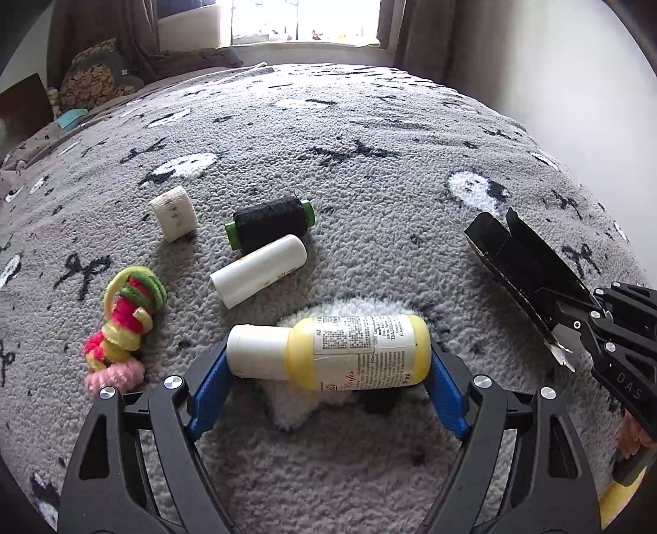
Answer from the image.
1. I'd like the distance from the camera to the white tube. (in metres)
It's roughly 0.126 m from the lens.
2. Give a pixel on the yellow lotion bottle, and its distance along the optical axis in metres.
(340,353), 0.090 m
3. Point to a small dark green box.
I don't see any small dark green box in this image.
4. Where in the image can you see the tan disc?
I can't answer that: there isn't a tan disc in the photo.
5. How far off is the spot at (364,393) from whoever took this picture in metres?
I'd say 0.103 m.
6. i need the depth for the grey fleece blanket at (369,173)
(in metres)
I'd say 0.220 m.
